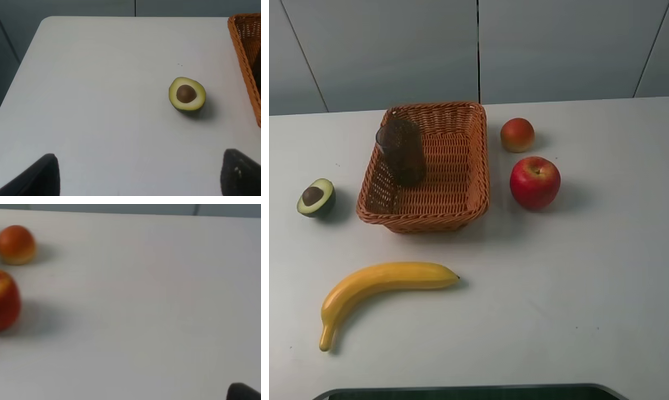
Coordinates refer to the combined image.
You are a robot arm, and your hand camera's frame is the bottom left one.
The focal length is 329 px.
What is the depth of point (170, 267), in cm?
55.1
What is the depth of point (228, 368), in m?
0.421
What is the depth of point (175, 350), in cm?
44.1
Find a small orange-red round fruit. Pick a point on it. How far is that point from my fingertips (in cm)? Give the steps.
Where the fingertips would meet: pixel (97, 395), depth ≈ 12.0 cm
Small orange-red round fruit: pixel (17, 245), depth ≈ 54.7 cm
Forward = object depth - fingertip depth = 54.7 - 12.0 = 42.7 cm
Right of the fingertips ≈ -11.6 cm
Down from the fingertips ≈ -13.7 cm
Distance = √(forward² + right² + down²) = √(42.7² + (-11.6)² + (-13.7)²) = 46.3 cm
